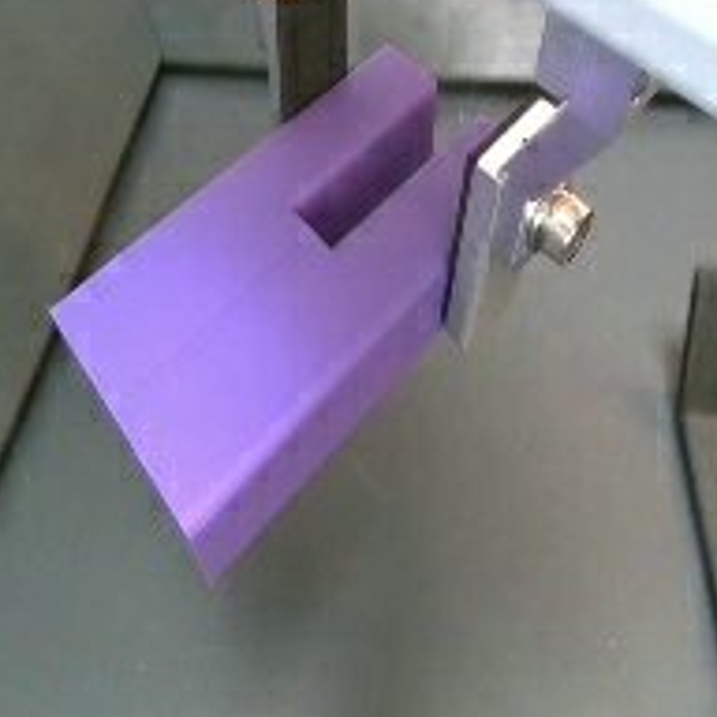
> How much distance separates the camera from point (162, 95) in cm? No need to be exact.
approx. 32 cm
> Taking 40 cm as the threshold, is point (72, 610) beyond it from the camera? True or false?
false
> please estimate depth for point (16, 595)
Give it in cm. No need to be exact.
approx. 19 cm
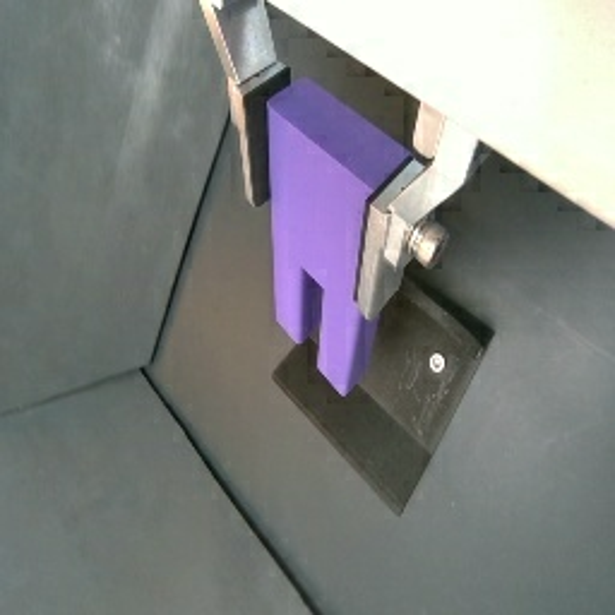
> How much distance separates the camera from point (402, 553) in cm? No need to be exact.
approx. 28 cm
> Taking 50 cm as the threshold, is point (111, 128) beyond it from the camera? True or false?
false
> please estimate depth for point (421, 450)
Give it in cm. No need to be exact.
approx. 26 cm
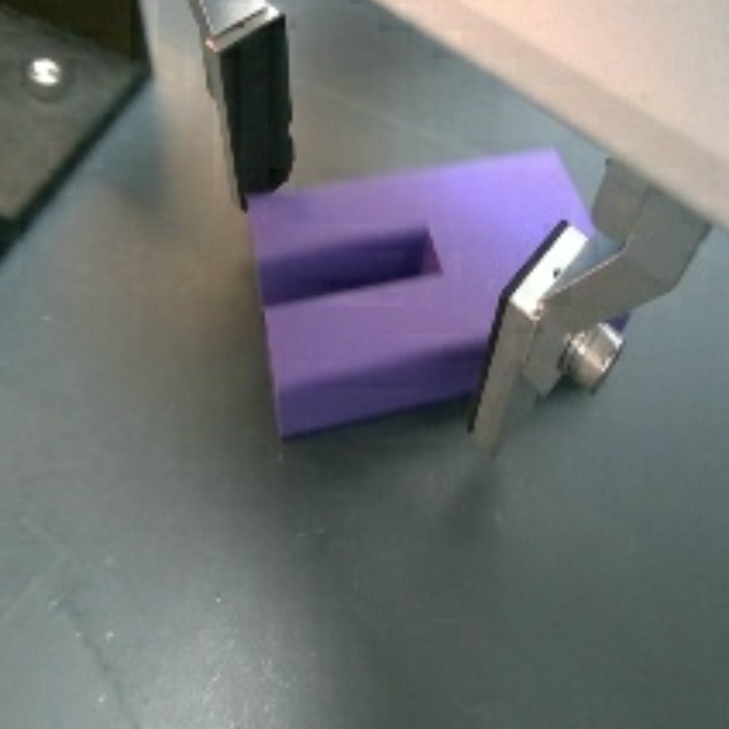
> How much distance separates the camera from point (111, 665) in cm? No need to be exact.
approx. 12 cm
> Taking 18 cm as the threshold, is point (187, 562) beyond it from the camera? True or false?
false
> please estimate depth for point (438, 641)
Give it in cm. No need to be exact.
approx. 13 cm
